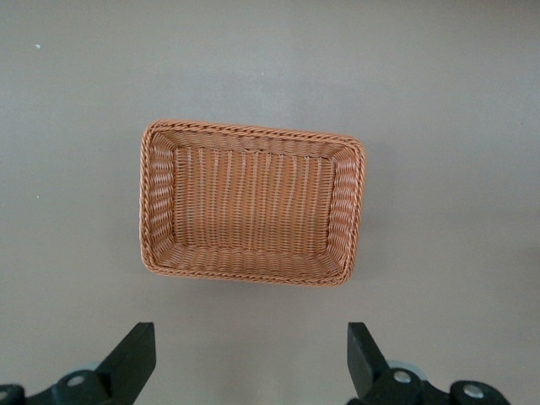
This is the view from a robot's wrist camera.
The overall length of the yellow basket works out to 13.4 inches.
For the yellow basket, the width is 9.5 inches.
